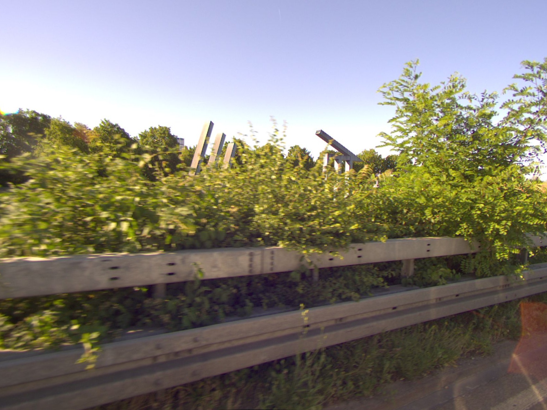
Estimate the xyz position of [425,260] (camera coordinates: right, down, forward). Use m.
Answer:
(1.78, 0.63, 4.05)

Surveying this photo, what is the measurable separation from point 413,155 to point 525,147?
3.69ft

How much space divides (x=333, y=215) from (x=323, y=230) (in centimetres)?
14

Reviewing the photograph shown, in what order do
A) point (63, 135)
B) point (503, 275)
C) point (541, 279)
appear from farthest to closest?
point (63, 135)
point (541, 279)
point (503, 275)

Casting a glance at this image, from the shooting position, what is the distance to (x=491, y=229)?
3.73 metres

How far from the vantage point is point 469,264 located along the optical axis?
13.3 feet

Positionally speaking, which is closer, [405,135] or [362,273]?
[362,273]

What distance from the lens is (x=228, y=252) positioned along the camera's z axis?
228cm

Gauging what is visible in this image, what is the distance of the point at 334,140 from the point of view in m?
64.5

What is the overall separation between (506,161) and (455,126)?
29.5 inches

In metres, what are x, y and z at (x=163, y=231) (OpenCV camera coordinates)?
(-0.70, 0.16, 2.11)

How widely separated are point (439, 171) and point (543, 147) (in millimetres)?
1012

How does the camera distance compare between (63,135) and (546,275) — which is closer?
(546,275)

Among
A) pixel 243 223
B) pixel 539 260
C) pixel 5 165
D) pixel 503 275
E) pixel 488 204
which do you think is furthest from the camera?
pixel 539 260

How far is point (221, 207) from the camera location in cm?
276

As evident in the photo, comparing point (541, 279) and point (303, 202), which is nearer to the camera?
point (303, 202)

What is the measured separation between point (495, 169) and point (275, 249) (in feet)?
8.70

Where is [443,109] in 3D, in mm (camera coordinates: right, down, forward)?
(2069, -1115, 4211)

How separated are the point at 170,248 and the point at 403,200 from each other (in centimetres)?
283

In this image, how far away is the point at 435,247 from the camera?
370 cm

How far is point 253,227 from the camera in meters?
2.78

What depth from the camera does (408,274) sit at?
365 centimetres

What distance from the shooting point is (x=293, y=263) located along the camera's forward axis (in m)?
2.59
